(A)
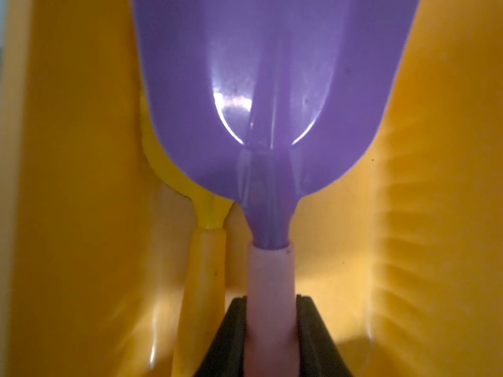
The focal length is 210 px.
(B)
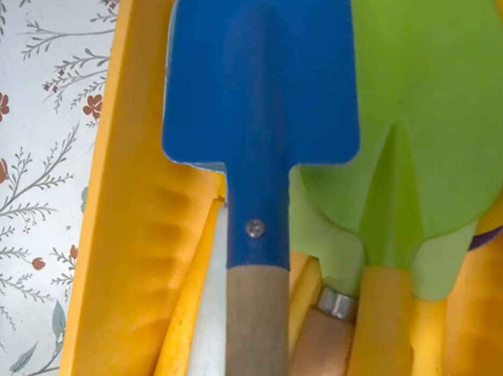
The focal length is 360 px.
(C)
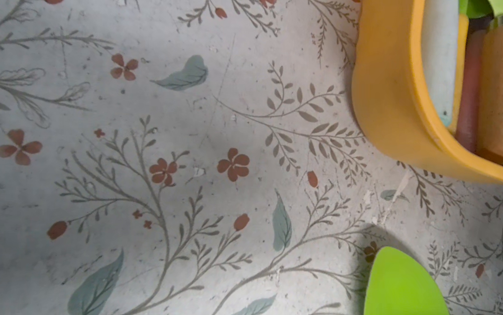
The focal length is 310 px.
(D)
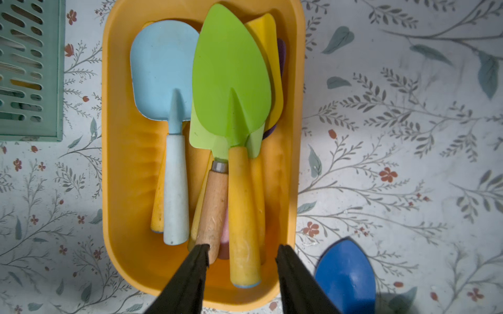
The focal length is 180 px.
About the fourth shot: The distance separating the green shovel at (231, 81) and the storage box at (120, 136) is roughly 117 millimeters.
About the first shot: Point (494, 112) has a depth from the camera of 76 millimeters.
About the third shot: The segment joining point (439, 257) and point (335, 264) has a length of 87 millimeters.
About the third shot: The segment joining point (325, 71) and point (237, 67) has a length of 55 millimeters.
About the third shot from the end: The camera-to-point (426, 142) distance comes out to 133 millimeters.
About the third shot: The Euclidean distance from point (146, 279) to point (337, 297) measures 108 millimeters.
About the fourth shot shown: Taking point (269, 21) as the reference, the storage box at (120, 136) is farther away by 26 millimeters.
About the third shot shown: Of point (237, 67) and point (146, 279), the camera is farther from point (237, 67).
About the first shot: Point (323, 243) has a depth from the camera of 125 millimeters.
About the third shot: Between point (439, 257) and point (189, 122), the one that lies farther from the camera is point (439, 257).
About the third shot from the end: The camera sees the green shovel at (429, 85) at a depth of 136 millimeters.
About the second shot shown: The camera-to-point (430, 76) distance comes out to 136 millimeters.
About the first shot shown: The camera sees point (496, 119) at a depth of 75 millimeters.
